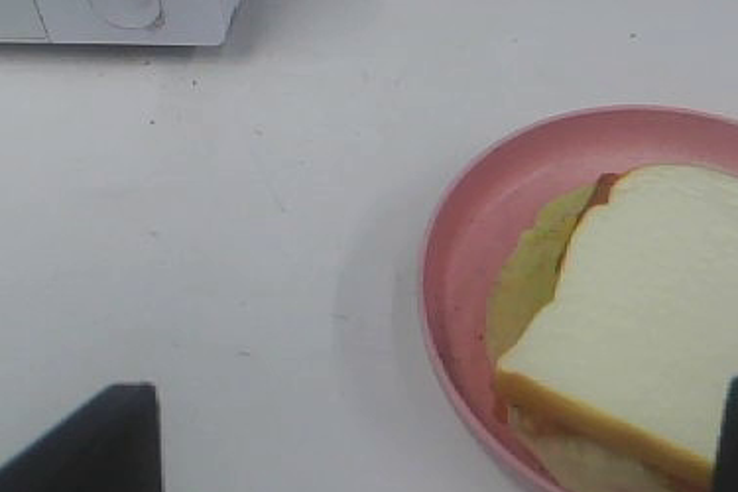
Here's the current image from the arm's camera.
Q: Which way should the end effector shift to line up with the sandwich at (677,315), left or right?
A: right
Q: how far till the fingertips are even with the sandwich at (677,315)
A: 22.6 cm
